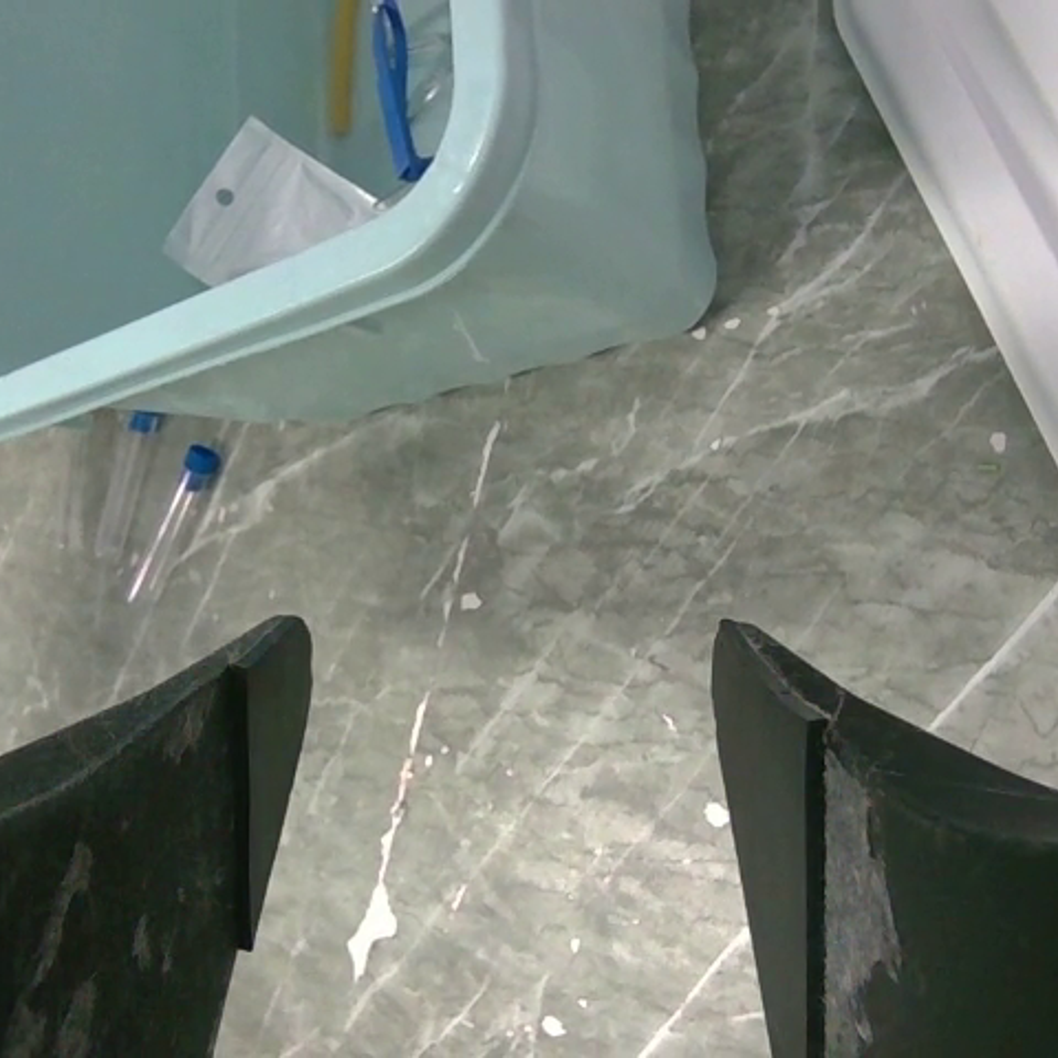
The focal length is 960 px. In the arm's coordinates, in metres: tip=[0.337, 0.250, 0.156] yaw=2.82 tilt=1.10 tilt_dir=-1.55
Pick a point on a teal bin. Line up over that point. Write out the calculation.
Teal bin: pixel (181, 60)
Going straight down, the gripper lands at: (819, 643)
Error right in the picture ≈ -0.201 m
Error up in the picture ≈ 0.210 m
Picture right, in the arm's axes = (cos(yaw), sin(yaw)) = (cos(2.82), sin(2.82)) = (-0.949, 0.316)
Picture up, in the arm's axes = (-sin(yaw), cos(yaw)) = (-0.316, -0.949)
Move = error right × picture right + error up × picture up = -0.201 × (-0.949, 0.316) + 0.210 × (-0.316, -0.949) = (0.124, -0.263) m
New position = tip + move = (0.337, 0.250) + (0.124, -0.263) = (0.461, -0.013) m
Length of the move = √(0.124² + (-0.263)²) = 0.291 m
Lined up to begin with (within 0.02 m)? 0.291 ≥ 0.02, so no
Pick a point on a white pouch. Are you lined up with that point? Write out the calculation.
White pouch: pixel (272, 203)
Going straight down, the gripper lands at: (819, 643)
Error right in the picture ≈ -0.175 m
Error up in the picture ≈ 0.157 m
Picture right, in the arm's axes = (cos(yaw), sin(yaw)) = (cos(2.82), sin(2.82)) = (-0.949, 0.316)
Picture up, in the arm's axes = (-sin(yaw), cos(yaw)) = (-0.316, -0.949)
Move = error right × picture right + error up × picture up = -0.175 × (-0.949, 0.316) + 0.157 × (-0.316, -0.949) = (0.116, -0.204) m
New position = tip + move = (0.337, 0.250) + (0.116, -0.204) = (0.453, 0.046) m
Length of the move = √(0.116² + (-0.204)²) = 0.235 m
Lined up (within 0.02 m)? 0.235 ≥ 0.02, so no
